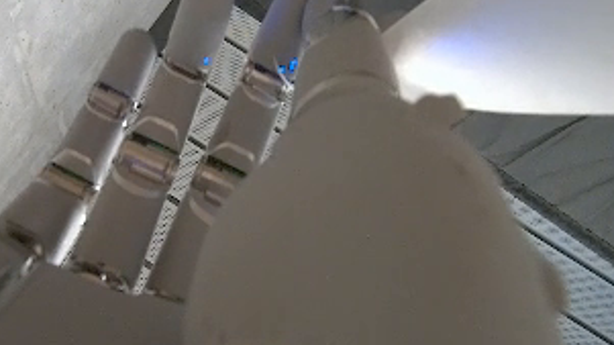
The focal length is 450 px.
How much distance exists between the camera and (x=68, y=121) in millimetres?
1211

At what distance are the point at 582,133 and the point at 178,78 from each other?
709 mm

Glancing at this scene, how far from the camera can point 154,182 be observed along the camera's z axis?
0.128 metres

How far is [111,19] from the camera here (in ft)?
3.825

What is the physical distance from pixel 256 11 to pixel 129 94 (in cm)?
73.0

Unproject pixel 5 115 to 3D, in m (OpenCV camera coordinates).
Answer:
(-0.662, -0.119, 0.882)

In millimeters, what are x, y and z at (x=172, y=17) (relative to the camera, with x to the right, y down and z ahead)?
(-470, -495, 1519)

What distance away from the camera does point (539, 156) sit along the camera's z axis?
776mm

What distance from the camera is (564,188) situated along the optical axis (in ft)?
2.626

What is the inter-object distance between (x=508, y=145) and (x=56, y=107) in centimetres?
102.0

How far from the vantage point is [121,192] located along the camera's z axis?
0.401 ft

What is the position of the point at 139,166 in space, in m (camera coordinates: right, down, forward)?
(-0.050, -0.002, 0.128)

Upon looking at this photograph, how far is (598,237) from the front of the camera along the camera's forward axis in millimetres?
844

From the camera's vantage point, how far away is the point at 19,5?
76.7cm

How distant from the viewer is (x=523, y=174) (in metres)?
0.814
